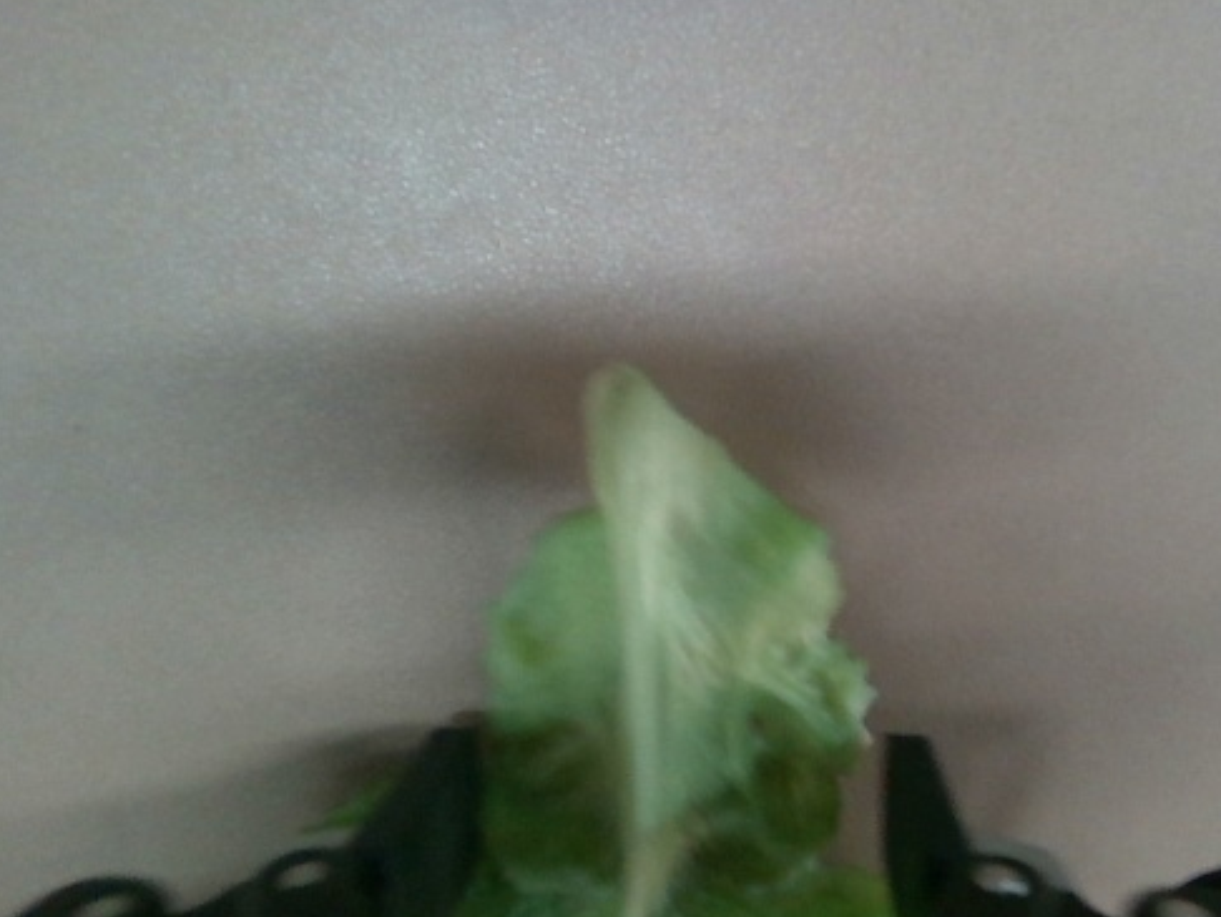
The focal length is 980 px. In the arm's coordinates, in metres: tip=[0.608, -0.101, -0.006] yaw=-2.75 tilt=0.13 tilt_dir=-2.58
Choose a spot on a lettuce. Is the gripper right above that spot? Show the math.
Lettuce: at (677, 697)
Going straight down, the gripper lands at: (688, 777)
Gap right in the picture ≈ -0.004 m
Gap up in the picture ≈ 0.025 m
Picture right, in the arm's axes = (cos(yaw), sin(yaw)) = (cos(-2.75), sin(-2.75)) = (-0.924, -0.382)
Picture up, in the arm's axes = (-sin(yaw), cos(yaw)) = (0.382, -0.924)
Move = gap right × picture right + gap up × picture up = -0.004 × (-0.924, -0.382) + 0.025 × (0.382, -0.924) = (0.013, -0.022) m
Goal = tip + move = (0.608, -0.101) + (0.013, -0.022) = (0.621, -0.123) m
Length of the move = √(0.013² + (-0.022)²) = 0.026 m
Lined up (within 0.02 m)? 0.026 ≥ 0.02, so no
